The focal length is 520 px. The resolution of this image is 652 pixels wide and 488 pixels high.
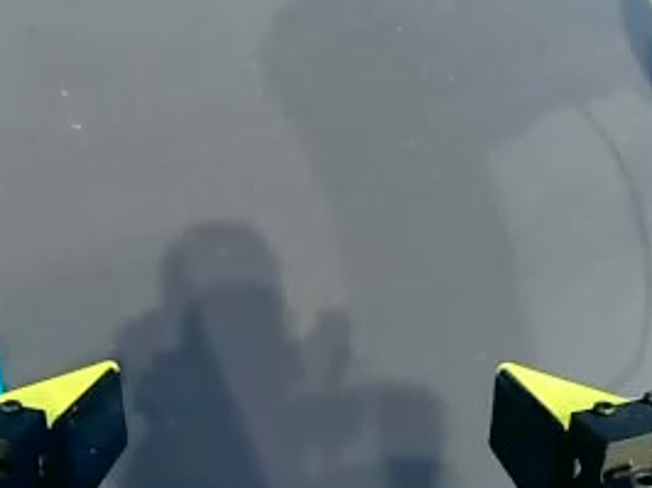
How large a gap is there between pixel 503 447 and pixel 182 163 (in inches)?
10.50

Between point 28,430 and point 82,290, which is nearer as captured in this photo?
point 28,430

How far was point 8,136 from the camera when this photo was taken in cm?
30.0

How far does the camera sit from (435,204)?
13.50 inches

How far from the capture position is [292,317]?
31.8cm

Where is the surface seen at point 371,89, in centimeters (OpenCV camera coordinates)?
(3.2, -10.6, 34.7)

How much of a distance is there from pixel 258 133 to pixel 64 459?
27.2cm

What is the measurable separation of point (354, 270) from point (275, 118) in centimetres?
11.1

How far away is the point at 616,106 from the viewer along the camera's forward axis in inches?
15.13

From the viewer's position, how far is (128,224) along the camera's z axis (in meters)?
0.308

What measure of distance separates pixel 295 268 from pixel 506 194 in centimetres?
15.8

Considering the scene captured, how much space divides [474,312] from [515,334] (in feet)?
0.121

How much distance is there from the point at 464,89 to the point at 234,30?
0.566ft

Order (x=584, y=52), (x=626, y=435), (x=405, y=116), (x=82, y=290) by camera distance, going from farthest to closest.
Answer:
1. (x=584, y=52)
2. (x=405, y=116)
3. (x=82, y=290)
4. (x=626, y=435)

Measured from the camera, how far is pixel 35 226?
11.68 inches

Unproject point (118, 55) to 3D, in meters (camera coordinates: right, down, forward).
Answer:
(-0.143, -0.127, 0.320)

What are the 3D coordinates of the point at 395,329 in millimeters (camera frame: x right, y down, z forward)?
(44, 55, 327)

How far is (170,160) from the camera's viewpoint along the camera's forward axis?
318 millimetres

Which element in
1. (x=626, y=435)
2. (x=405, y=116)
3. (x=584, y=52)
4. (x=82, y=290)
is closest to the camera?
(x=626, y=435)

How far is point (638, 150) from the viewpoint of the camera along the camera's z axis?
0.382 metres

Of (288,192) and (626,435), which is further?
(288,192)

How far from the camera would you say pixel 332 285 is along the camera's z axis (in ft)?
1.065

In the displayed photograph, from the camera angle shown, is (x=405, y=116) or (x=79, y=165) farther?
(x=405, y=116)
